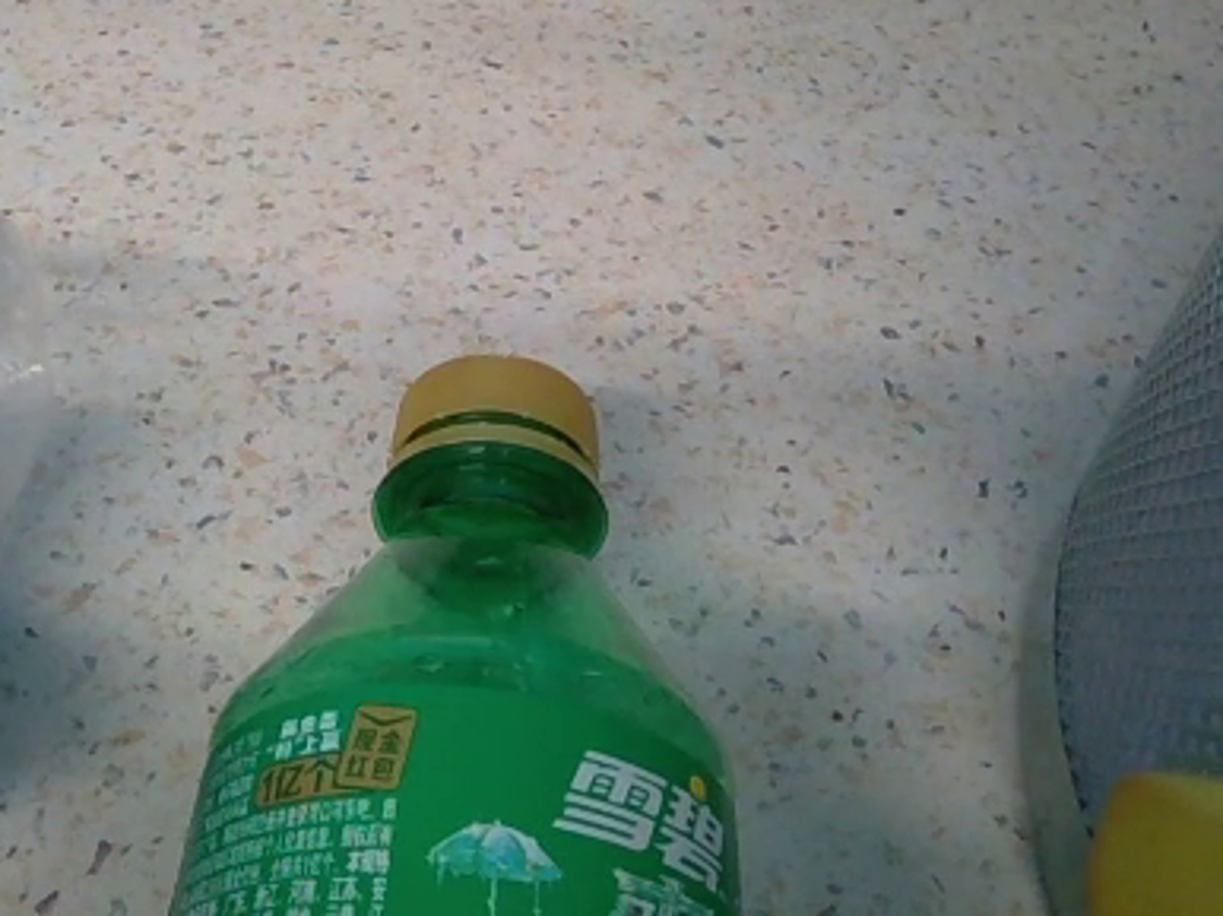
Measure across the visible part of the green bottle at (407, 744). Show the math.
Actual size ≈ 5.4 cm
Edges: (213, 744), (717, 744)
Size in pixels = 717 − 213 = 504 px
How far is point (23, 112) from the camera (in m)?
0.282
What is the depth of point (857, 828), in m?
0.175
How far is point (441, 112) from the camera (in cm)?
28.8
